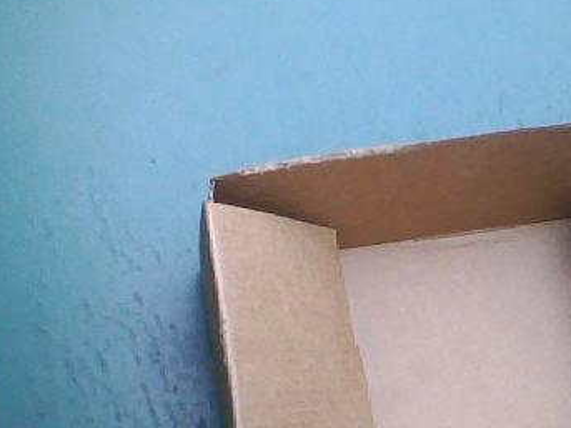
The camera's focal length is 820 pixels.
[INFO] distance, fingertips to the box seen at (395, 287): 349 mm
